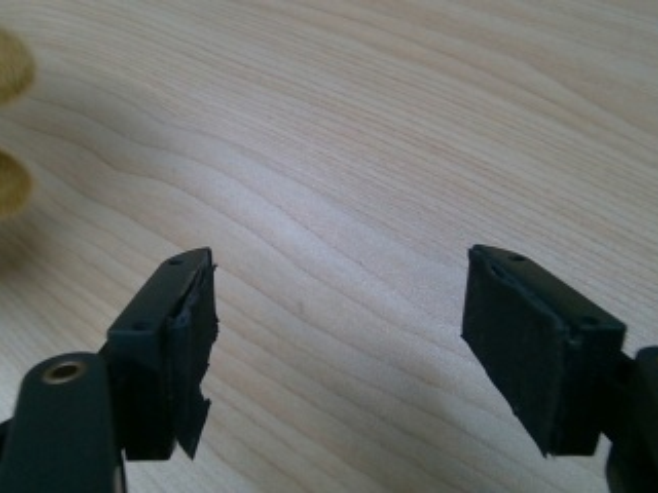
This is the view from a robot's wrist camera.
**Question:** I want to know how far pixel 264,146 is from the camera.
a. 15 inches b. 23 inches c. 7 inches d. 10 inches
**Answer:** c. 7 inches

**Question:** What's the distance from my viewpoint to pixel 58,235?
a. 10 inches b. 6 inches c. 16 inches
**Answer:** b. 6 inches

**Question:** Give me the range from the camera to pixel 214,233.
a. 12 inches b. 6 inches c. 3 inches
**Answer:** b. 6 inches

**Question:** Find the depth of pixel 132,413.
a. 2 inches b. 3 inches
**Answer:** b. 3 inches

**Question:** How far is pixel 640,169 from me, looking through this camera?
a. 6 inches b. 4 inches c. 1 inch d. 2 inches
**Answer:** a. 6 inches

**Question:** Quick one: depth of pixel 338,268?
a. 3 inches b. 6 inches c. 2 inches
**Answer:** b. 6 inches

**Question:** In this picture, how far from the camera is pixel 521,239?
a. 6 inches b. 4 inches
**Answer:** a. 6 inches

